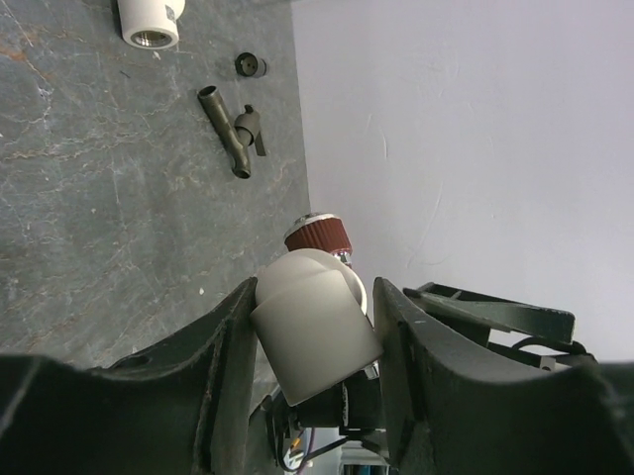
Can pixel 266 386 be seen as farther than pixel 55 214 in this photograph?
Yes

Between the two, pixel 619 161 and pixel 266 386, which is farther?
pixel 619 161

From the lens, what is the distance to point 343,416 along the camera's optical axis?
1.659 ft

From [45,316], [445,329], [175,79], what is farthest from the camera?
[175,79]

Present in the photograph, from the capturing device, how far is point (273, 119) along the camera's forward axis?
24.01 inches

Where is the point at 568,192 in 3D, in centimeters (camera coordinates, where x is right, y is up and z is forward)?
(47.5, 9.0, 74.5)

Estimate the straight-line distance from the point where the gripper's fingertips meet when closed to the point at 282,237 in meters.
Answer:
0.456

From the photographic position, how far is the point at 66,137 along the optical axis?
22.1cm

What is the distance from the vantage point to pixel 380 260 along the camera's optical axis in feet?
2.694

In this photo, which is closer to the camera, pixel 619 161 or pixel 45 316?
pixel 45 316

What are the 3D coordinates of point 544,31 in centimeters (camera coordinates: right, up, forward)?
(42.9, 40.3, 74.4)

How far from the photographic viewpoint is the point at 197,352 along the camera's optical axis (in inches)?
3.13

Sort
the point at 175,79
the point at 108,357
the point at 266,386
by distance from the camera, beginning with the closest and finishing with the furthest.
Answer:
the point at 108,357 → the point at 175,79 → the point at 266,386

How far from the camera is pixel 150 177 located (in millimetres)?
292

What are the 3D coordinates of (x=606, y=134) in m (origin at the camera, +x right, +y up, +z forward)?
(0.538, 0.199, 0.727)

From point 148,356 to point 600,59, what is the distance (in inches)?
36.58

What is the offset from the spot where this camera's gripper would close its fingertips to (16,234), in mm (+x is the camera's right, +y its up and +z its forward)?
(-147, 21, 37)

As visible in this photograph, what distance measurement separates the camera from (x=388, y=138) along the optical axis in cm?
80.9

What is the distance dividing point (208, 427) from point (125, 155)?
24.2 centimetres

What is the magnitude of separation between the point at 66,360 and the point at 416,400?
20.4 centimetres

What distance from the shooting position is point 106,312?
0.781ft

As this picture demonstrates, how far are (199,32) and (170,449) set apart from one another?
0.424 meters

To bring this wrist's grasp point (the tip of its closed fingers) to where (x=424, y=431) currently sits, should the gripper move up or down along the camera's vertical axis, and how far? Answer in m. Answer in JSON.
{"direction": "down", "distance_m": 0.019}

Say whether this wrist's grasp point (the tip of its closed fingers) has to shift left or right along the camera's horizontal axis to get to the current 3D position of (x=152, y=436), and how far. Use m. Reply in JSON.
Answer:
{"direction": "left", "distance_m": 0.023}

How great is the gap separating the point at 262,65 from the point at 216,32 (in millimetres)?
83

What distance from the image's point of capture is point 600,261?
73.7 centimetres

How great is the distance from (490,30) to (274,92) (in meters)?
0.468
